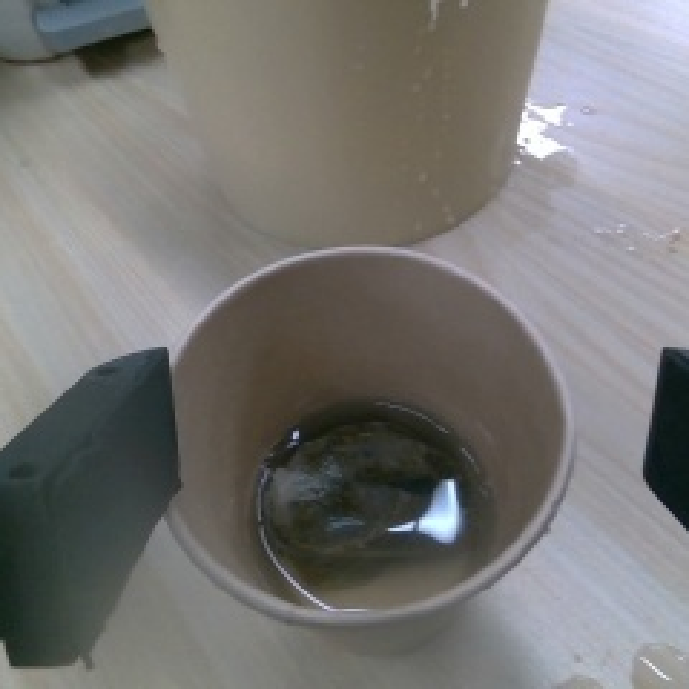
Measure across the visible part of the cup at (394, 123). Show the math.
Physical size ≈ 12.3 cm
Opposite edges: (193, 123), (518, 123)
Size in the image = 518 − 193 = 325 px
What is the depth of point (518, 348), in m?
0.121
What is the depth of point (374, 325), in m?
0.145
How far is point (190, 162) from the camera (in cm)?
29.2
